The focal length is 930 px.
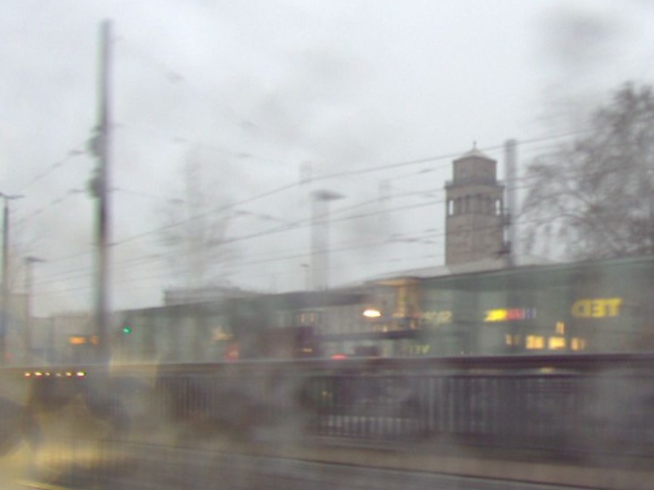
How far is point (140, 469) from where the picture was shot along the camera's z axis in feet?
58.5

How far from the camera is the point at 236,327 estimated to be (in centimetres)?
2084

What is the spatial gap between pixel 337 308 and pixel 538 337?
7380 millimetres

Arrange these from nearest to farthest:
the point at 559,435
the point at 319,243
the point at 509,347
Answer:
the point at 559,435 → the point at 509,347 → the point at 319,243

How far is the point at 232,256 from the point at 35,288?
9471 mm

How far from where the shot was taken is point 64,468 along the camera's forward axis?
717cm

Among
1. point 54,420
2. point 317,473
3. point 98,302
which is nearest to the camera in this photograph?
point 54,420

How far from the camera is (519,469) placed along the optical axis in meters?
10.7

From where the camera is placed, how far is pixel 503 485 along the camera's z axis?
10793mm

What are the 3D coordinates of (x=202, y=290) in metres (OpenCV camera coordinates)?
(-2.47, 0.94, 19.73)

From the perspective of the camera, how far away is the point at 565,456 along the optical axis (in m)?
10.3

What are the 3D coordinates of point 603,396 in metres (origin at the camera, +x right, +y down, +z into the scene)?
(3.57, 1.90, 11.61)

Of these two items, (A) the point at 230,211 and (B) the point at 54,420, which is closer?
(B) the point at 54,420

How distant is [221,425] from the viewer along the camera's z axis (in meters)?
16.4

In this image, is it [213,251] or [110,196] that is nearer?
[213,251]

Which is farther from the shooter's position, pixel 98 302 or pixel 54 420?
pixel 98 302

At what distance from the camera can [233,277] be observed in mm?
20066

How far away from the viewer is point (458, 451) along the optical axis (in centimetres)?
1360

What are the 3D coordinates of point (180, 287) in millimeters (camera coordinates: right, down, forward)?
(-2898, 878, 19740)

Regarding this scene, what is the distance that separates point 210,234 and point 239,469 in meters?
6.48

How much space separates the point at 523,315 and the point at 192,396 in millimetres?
8051

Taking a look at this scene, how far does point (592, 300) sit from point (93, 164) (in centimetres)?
1606

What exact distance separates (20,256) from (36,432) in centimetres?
2097
